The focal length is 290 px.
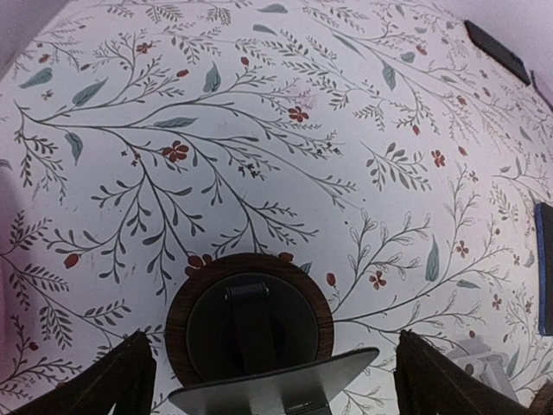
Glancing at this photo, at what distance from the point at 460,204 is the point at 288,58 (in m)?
0.189

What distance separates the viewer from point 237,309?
5.22 inches

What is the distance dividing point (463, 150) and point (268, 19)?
0.222 m

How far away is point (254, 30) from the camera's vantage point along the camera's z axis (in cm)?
23.1

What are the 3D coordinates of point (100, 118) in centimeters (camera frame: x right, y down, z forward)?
(-12.0, -5.9, 17.5)

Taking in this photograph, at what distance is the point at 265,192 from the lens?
0.597 ft

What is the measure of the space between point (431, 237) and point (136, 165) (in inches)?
8.29

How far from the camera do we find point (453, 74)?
0.913ft

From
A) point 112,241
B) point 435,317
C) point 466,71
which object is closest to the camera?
point 112,241

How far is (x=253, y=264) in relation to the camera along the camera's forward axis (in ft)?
0.521

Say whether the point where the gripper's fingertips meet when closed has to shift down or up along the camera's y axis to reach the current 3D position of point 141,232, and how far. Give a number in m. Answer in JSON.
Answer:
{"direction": "up", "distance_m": 0.035}

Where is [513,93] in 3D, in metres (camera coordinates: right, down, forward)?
(0.352, -0.161, 0.312)

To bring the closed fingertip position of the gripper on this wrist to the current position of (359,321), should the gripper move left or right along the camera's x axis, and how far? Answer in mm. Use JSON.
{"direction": "right", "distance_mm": 53}

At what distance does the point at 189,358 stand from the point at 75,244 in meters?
0.094

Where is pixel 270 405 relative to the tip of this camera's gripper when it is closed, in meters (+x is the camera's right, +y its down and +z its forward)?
(-0.002, 0.032, 0.009)

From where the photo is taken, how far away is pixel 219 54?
21.3 centimetres

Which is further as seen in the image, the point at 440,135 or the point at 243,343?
the point at 440,135

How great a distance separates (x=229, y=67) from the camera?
8.29 inches

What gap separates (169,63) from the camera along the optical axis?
0.202 metres

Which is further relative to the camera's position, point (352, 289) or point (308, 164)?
point (308, 164)

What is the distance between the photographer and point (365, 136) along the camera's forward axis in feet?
0.703

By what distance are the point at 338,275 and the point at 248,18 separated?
23.3 cm

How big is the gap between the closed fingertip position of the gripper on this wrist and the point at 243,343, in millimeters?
40

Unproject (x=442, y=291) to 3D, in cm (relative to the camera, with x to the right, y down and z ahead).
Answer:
(12.3, 6.4, 18.4)

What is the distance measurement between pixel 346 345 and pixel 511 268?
0.185m

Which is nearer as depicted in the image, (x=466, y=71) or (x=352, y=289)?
(x=352, y=289)

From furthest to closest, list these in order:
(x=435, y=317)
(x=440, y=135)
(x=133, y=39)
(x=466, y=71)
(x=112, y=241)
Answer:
(x=466, y=71) > (x=440, y=135) > (x=133, y=39) > (x=435, y=317) > (x=112, y=241)
